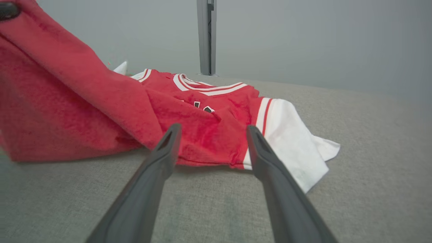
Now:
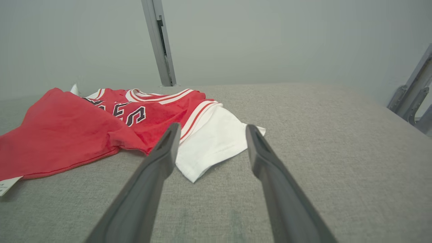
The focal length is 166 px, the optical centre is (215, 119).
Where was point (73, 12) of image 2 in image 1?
out of view
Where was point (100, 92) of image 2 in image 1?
[146, 72]
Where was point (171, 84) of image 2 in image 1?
[210, 73]
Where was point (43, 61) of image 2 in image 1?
[90, 33]
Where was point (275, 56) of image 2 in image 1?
[331, 57]
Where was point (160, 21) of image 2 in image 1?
[211, 4]
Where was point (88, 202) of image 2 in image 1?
hidden
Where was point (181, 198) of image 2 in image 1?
[243, 214]
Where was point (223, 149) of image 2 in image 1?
[293, 163]
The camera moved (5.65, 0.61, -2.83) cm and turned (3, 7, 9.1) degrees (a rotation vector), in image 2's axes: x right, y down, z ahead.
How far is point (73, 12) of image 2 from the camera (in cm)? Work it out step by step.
Same point in image 1: out of view, so can't triangulate
Depth ≈ 55.5 cm
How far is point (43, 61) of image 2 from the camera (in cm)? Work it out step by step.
Same point in image 1: (90, 33)
Lens distortion: too large to triangulate
Depth ≈ 64.9 cm
